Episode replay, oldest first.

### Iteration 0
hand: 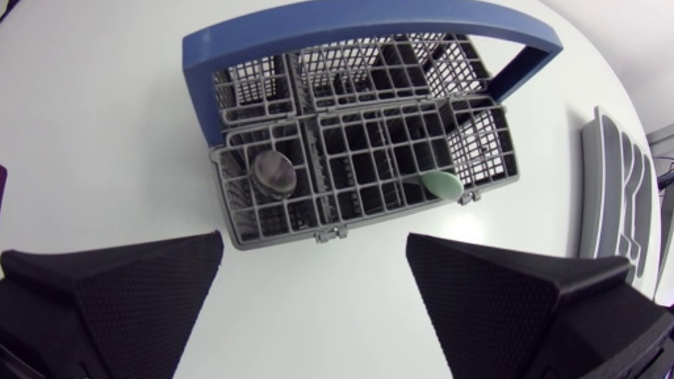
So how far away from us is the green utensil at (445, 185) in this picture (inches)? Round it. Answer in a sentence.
From the lens, the green utensil at (445, 185) is about 7 inches away.
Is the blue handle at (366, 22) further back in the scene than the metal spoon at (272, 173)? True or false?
False.

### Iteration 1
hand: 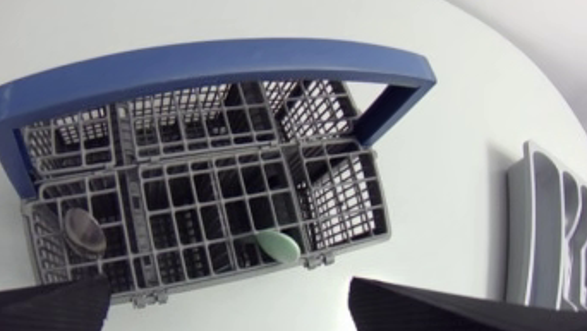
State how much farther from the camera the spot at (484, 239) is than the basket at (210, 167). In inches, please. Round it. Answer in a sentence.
The extra depth of the spot at (484, 239) over the basket at (210, 167) is 9 inches.
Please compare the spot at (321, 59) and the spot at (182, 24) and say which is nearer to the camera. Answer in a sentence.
Checking the spot at (321, 59) against the spot at (182, 24), the one with less depth is the spot at (321, 59).
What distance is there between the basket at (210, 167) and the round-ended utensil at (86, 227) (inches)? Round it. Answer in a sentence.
Taking depth into account, the basket at (210, 167) and the round-ended utensil at (86, 227) are 3 inches apart.
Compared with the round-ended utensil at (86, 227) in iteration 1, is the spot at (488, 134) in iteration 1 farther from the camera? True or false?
True.
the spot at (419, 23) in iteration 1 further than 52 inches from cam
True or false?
False.

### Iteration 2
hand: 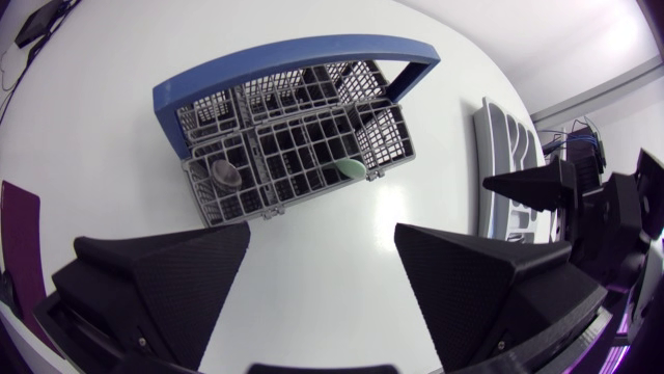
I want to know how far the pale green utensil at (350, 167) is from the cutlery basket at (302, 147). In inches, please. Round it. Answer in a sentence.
Between the pale green utensil at (350, 167) and the cutlery basket at (302, 147), the distance is 2 inches.
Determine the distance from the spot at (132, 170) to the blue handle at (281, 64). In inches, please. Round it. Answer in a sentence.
The distance separating the spot at (132, 170) and the blue handle at (281, 64) is roughly 12 inches.
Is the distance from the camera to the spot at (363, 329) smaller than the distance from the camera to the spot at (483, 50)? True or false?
True.
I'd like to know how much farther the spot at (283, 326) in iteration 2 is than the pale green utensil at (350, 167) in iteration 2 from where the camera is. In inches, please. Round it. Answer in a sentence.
The front-to-back separation from the pale green utensil at (350, 167) in iteration 2 back to the spot at (283, 326) in iteration 2 is 3 inches.
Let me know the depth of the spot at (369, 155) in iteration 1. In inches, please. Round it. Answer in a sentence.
The spot at (369, 155) in iteration 1 is at a depth of 10 inches.
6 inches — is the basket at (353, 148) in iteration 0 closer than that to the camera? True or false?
False.
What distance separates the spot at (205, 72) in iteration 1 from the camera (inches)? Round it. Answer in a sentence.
Relative to the camera, the spot at (205, 72) in iteration 1 sits at a depth of 5 inches.
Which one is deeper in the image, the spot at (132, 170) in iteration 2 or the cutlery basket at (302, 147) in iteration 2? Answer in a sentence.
Of the two, the cutlery basket at (302, 147) in iteration 2 and the spot at (132, 170) in iteration 2, the farther is the spot at (132, 170) in iteration 2.
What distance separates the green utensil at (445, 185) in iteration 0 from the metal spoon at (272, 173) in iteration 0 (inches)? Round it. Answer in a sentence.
The distance from the green utensil at (445, 185) in iteration 0 to the metal spoon at (272, 173) in iteration 0 is 4 inches.
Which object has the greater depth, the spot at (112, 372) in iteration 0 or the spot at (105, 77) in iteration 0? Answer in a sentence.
Of the spot at (112, 372) in iteration 0 and the spot at (105, 77) in iteration 0, the one farther from the camera is the spot at (105, 77) in iteration 0.
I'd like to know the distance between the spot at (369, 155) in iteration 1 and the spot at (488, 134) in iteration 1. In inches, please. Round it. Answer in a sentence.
In the real scene, the spot at (369, 155) in iteration 1 and the spot at (488, 134) in iteration 1 are separated by 14 inches, point to point.
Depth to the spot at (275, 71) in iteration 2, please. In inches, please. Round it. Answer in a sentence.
The camera sees the spot at (275, 71) in iteration 2 at a depth of 4 inches.
